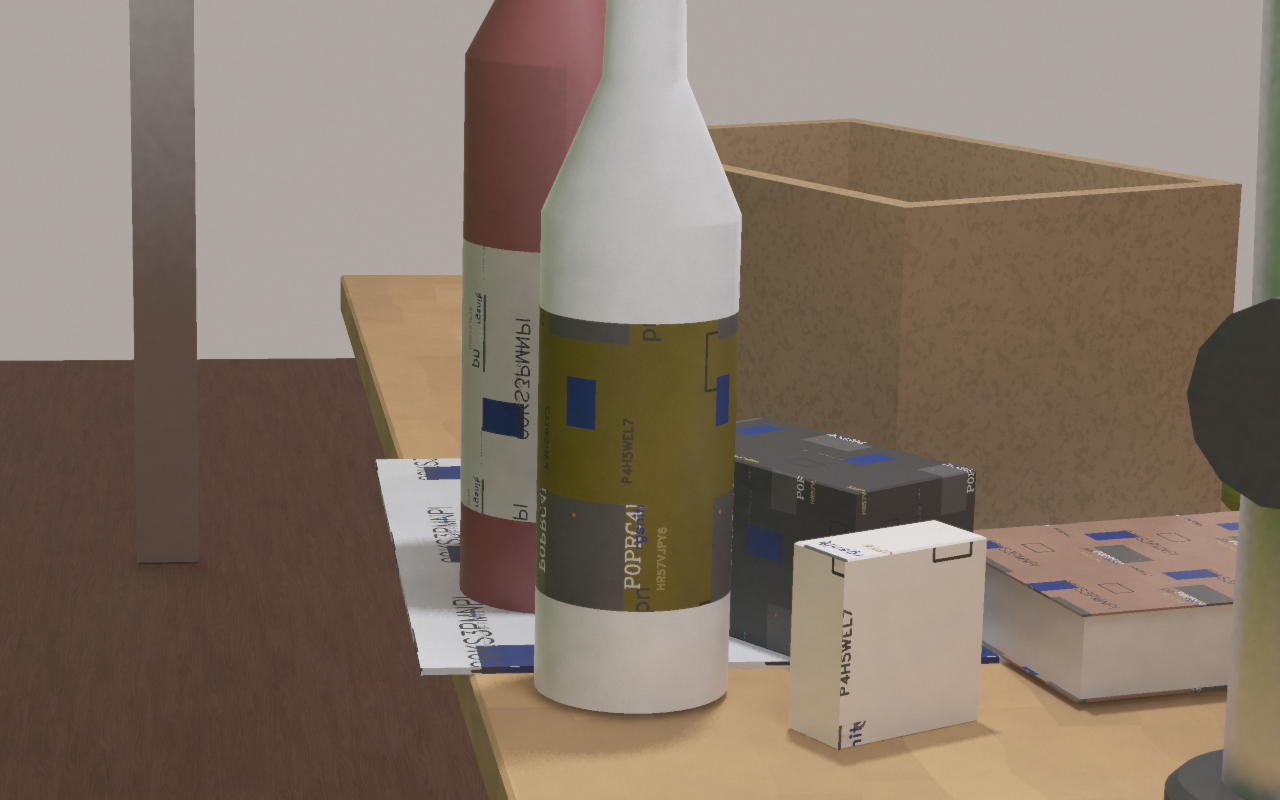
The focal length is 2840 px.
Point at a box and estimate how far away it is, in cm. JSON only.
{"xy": [886, 633], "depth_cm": 105.2}
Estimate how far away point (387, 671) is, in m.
3.731
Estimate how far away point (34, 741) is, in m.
3.424
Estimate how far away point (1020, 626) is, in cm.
114.8
